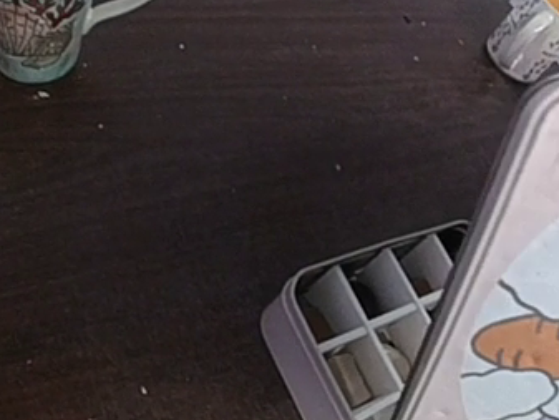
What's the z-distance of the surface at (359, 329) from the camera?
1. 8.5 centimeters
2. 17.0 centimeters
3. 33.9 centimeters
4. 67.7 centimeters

3.

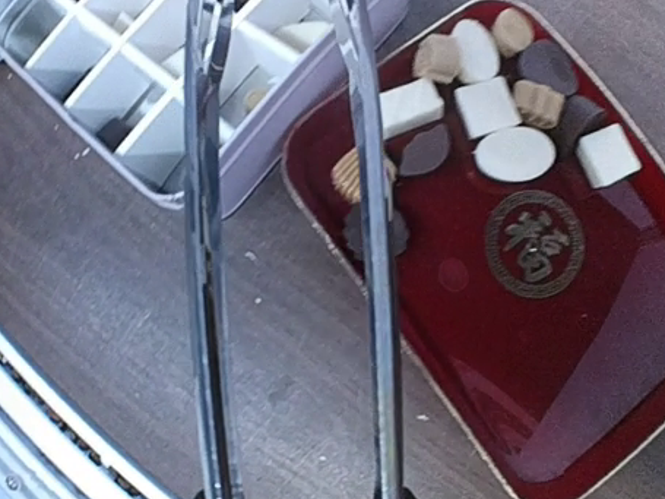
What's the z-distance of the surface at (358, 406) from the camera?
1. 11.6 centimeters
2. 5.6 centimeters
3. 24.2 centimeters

3.

